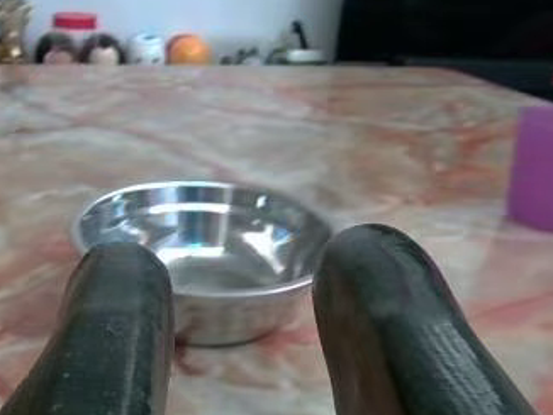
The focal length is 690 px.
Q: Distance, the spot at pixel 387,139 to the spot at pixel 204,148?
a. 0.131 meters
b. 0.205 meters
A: b
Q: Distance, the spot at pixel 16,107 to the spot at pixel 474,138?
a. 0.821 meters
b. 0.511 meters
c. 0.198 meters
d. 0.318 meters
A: b
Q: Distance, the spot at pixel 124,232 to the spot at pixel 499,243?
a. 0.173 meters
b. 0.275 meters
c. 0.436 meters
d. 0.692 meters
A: b
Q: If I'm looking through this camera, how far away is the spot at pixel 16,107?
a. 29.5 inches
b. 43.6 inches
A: a
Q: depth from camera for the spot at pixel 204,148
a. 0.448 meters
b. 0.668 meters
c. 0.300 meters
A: b
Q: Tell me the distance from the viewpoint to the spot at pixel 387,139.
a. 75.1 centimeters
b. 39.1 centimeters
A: a
